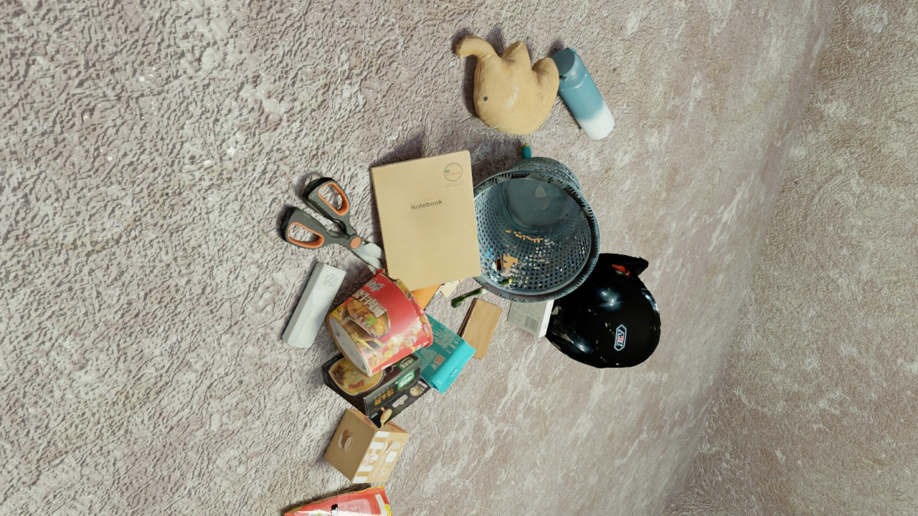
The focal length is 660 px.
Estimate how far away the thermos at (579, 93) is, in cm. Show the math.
Edge pixels: (557, 51), (604, 137)
Real span across the view ≈ 18.2 cm
Span in the image = √((604 - 557)² + (137 - 51)²) = 98 px
Distance = focal length × real span / span in the image = 660 × 18.2 / 98 = 122.6 cm
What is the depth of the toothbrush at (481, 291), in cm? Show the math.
Edge pixels: (450, 304), (514, 278)
Real span across the view ≈ 13.1 cm
Span in the image = √((514 - 450)² + (304 - 278)²) = 69 px
Distance = focal length × real span / span in the image = 660 × 13.1 / 69 = 125.3 cm
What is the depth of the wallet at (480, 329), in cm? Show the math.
Edge pixels: (493, 304), (473, 358)
Real span across the view ≈ 11.3 cm
Span in the image = √((493 - 473)² + (358 - 304)²) = 58 px
Distance = focal length × real span / span in the image = 660 × 11.3 / 58 = 128.6 cm
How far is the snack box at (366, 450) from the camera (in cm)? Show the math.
Edge pixels: (388, 422), (358, 483)
Real span across the view ≈ 11.4 cm
Span in the image = √((388 - 358)² + (483 - 422)²) = 68 px
Distance = focal length × real span / span in the image = 660 × 11.4 / 68 = 110.6 cm
